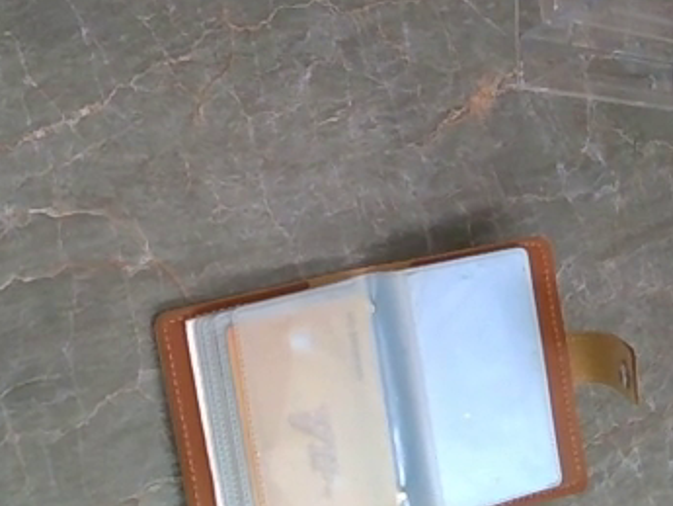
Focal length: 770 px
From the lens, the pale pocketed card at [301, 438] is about 10.8 inches away.
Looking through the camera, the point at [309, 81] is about 11.3 inches away.
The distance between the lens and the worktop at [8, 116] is 9.4 inches.
